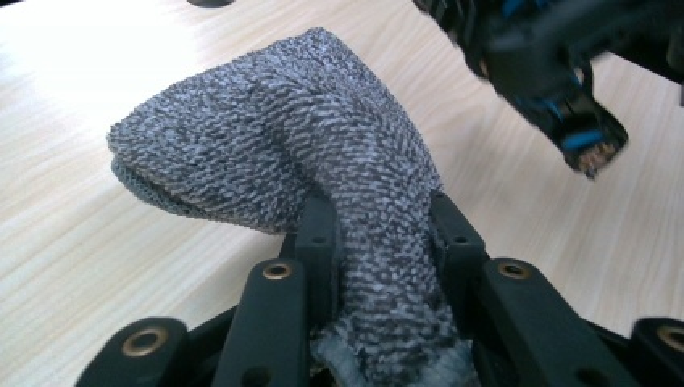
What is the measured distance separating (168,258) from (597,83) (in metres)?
0.41

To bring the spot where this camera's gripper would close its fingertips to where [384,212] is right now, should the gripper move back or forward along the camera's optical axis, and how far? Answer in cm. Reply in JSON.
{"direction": "back", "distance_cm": 3.8}

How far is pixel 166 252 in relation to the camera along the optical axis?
0.653ft

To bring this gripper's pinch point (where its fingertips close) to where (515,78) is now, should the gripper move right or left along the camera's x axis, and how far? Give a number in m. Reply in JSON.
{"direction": "right", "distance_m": 0.046}

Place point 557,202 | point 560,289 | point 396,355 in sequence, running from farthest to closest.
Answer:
point 557,202
point 560,289
point 396,355

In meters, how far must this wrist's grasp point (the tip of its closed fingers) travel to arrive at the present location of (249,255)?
0.12

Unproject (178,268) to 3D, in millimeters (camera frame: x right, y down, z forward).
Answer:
(-92, 42, 195)

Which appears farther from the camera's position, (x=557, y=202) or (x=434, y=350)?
(x=557, y=202)

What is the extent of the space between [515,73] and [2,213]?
269mm

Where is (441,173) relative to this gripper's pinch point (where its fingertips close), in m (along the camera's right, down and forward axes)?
(0.063, -0.022, 0.143)

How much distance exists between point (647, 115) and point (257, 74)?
1.264 ft

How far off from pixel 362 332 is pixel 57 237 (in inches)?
8.27

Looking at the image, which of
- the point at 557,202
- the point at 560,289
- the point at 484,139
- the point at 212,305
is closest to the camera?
the point at 212,305

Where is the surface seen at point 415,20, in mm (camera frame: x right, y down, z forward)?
(77, -182, 365)

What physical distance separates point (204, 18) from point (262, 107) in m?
0.29

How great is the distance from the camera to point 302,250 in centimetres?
6.7

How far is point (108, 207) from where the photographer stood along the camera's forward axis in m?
0.21

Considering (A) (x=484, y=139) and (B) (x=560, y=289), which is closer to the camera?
(B) (x=560, y=289)

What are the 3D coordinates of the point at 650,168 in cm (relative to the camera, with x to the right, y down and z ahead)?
(25.4, -2.1, 28.5)

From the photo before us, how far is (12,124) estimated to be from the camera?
23.2 centimetres

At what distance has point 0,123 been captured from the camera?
231mm

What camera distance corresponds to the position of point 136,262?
19.4 centimetres

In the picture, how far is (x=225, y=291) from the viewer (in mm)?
192

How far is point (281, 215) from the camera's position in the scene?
0.312 ft

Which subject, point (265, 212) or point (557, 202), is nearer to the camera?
point (265, 212)

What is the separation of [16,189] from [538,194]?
0.34 metres

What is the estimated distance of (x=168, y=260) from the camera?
197 mm
